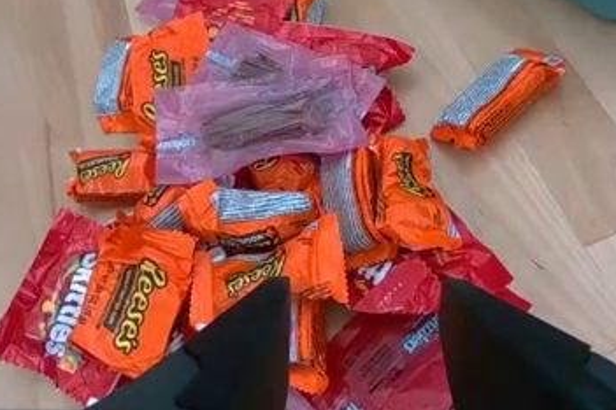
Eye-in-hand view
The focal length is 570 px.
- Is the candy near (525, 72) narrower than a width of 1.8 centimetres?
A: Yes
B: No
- B
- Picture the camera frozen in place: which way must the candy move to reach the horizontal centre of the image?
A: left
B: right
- A
